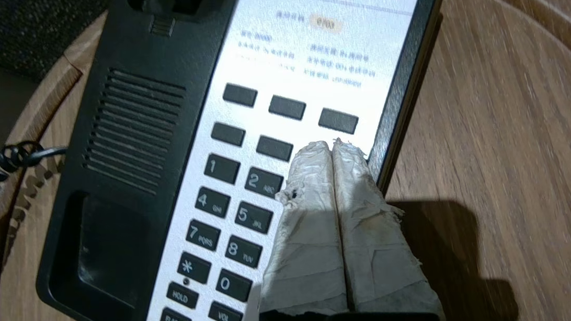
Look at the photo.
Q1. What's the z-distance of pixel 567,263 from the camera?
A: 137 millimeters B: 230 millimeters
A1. A

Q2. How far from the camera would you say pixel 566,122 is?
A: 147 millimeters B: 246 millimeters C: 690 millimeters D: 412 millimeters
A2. A

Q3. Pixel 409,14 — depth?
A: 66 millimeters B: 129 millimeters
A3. B

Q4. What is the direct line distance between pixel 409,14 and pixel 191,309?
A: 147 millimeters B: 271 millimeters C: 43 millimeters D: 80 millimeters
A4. A

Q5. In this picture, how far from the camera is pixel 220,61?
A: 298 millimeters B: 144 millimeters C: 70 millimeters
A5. B

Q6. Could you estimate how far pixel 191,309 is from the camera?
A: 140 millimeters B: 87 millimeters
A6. A

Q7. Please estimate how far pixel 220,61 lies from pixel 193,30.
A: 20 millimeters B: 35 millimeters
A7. A

